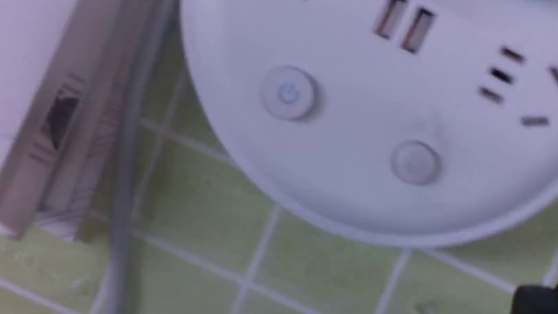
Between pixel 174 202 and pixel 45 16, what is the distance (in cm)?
7.6

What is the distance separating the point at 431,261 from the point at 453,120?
60mm

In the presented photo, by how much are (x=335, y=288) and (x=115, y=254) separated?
3.17 inches

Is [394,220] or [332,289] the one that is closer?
[394,220]

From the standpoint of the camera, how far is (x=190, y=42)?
0.629 feet

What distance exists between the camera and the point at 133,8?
8.08 inches

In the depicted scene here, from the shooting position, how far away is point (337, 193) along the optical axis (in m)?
0.188

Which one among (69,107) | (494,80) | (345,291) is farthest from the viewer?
(345,291)

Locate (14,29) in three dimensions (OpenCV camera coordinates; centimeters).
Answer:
(-7.5, -3.6, 18.6)

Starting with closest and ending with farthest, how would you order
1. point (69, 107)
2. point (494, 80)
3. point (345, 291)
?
point (494, 80), point (69, 107), point (345, 291)

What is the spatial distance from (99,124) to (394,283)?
0.117 meters

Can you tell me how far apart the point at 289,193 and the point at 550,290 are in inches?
3.96

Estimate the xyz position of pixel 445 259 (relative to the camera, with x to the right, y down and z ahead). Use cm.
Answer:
(5.9, 3.6, 21.6)

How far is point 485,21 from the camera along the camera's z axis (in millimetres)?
176

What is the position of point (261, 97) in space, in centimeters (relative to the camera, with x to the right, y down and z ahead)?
(-0.5, -1.8, 18.6)

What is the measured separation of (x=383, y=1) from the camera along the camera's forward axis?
17.9 cm

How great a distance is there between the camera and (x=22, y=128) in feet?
0.625

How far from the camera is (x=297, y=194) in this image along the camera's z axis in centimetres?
19.1

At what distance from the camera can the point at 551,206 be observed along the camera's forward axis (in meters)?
0.209

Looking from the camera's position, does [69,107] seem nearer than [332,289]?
Yes

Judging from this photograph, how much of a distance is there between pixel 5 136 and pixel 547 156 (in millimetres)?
159

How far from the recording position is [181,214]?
22.7 cm

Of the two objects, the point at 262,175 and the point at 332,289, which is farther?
the point at 332,289
